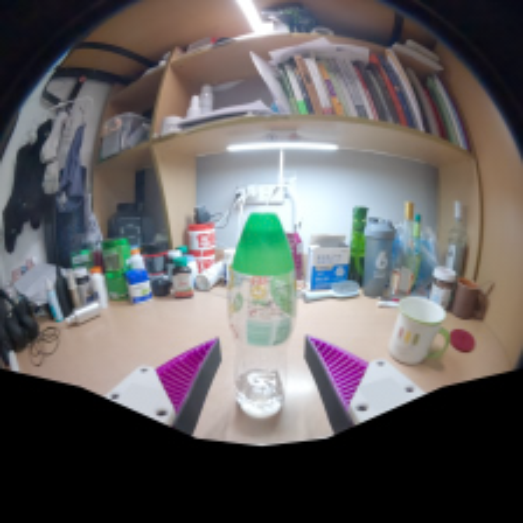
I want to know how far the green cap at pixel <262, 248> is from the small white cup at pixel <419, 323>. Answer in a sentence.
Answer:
My estimate is 0.266 m.
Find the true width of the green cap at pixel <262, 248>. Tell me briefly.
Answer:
Close to 0.041 m.
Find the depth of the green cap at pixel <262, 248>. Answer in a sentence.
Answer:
I'd estimate 0.161 m.
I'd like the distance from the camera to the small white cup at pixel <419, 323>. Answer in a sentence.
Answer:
It's about 0.226 m away.
